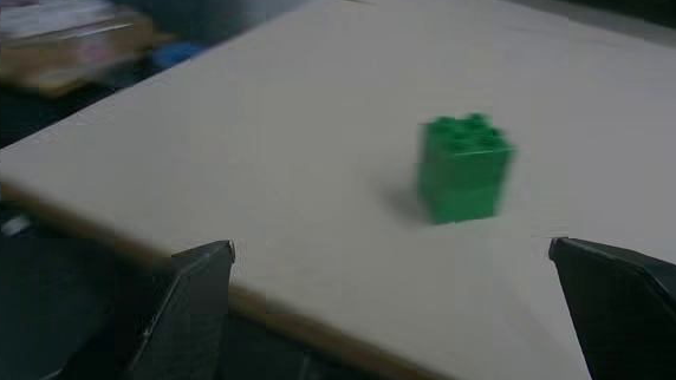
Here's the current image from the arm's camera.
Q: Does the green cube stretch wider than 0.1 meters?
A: No
